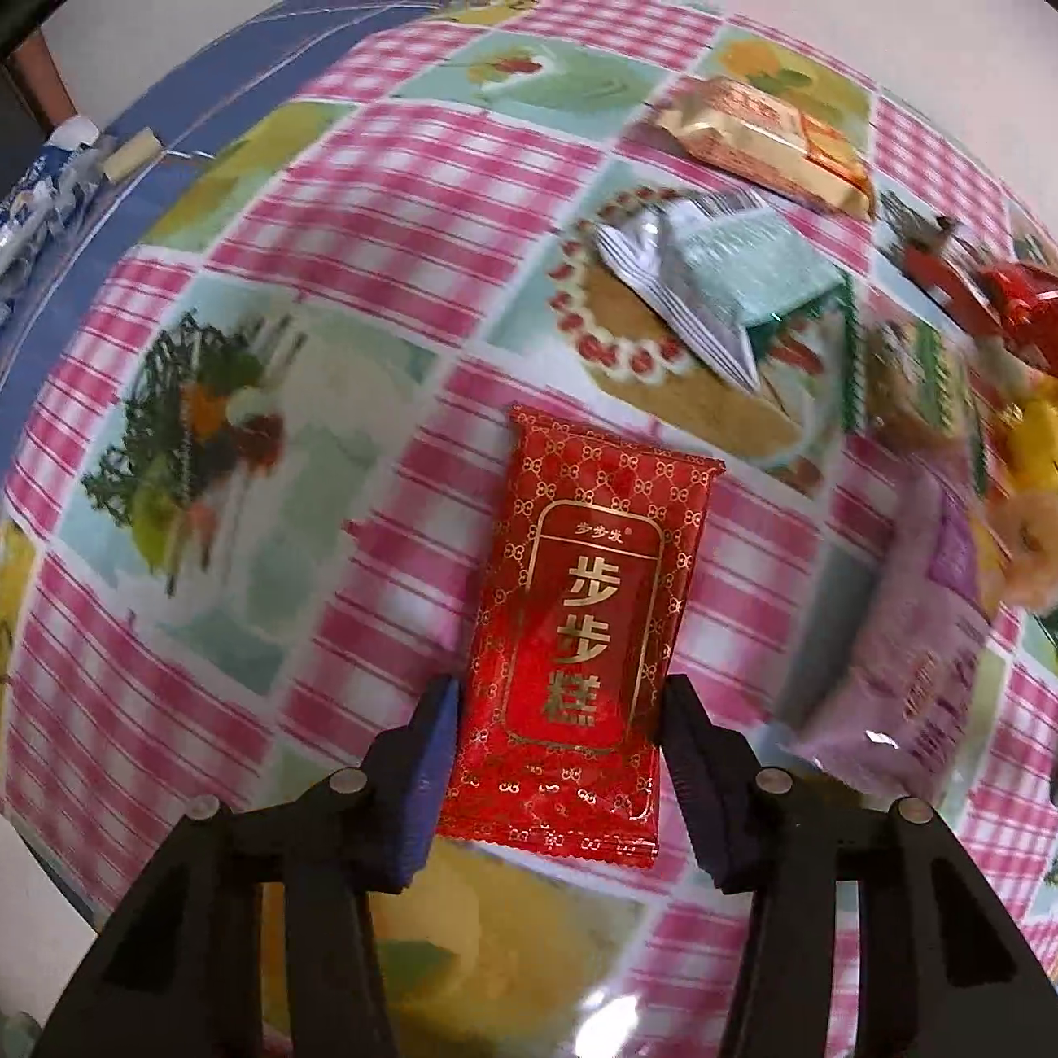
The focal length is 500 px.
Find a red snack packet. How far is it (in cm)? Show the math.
Position in the image: (599, 519)
Opposite edges: (478, 620), (670, 654)
Size in pixels = √((670 - 478)² + (654 - 620)²) = 195 px
True size ≈ 4.8 cm
Depth = focal length · true size / size in pixels = 500 · 4.8 / 195 = 12.3 cm
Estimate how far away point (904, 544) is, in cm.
12.0
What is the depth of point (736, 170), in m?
0.154
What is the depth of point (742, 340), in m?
0.124
